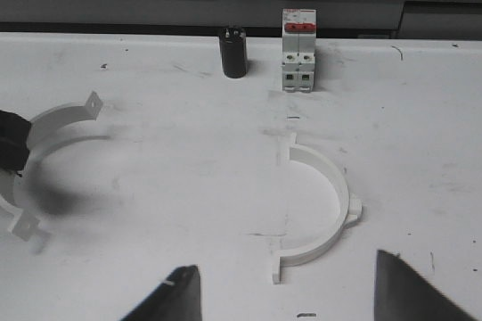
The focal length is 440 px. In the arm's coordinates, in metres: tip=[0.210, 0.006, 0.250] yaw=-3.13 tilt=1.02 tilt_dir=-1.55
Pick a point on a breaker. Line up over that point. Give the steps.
Breaker: pixel (299, 50)
Where the gripper would land: below the image
Offset right in the image: about 0.012 m
Offset up in the image: about 0.344 m
Image right, in the arm's axes = (cos(yaw), sin(yaw)) = (cos(-3.13), sin(-3.13)) = (-1.000, -0.012)
Image up, in the arm's axes = (-sin(yaw), cos(yaw)) = (0.012, -1.000)
Move = offset right * image right + offset up * image up = 0.012 * (-1.000, -0.012) + 0.344 * (0.012, -1.000) = (-0.008, -0.344) m
Goal = tip + move = (0.210, 0.006) + (-0.008, -0.344) = (0.202, -0.338) m
Length of the move = sqrt((-0.008)^2 + (-0.344)^2) = 0.344 m
Lined up before moving (within 0.02 m)? 0.344 >= 0.02, so no
